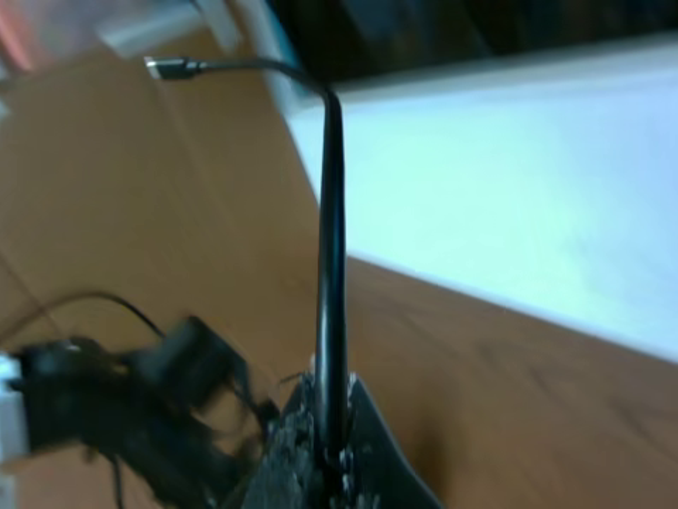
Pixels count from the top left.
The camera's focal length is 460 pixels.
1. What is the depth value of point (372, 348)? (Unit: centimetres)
Somewhere near 80.8 centimetres.
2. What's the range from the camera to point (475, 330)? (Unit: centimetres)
Close to 76.6 centimetres.
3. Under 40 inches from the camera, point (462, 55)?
yep
